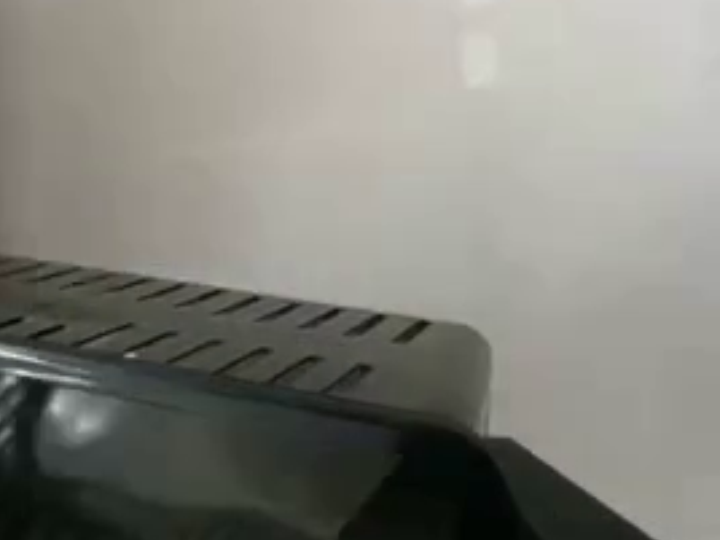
The surface at 337,216 closer than 5.5 inches to the lens?

no

Kindly provide the distance between the surface at 603,232 and the surface at 275,175. Reply in plain English.

The direct distance between the surface at 603,232 and the surface at 275,175 works out to 4.9 inches.

Estimate the distance that separates the surface at 619,141 and the surface at 4,84. Reply in plain English.

A string stretched from the surface at 619,141 to the surface at 4,84 would measure 9.9 inches.

How far from the camera would you say the surface at 619,141 is? Reply in plain English.

Along the camera's viewing axis, the surface at 619,141 is 11.8 inches out.

Find the distance between the surface at 691,116 and the camera. Reply in plain English.

In this image, the depth of the surface at 691,116 is roughly 11.5 inches.

Give me the range from the camera to the surface at 603,232. Reply in plain English.

From where the picture was taken, the surface at 603,232 is about 11.9 inches away.

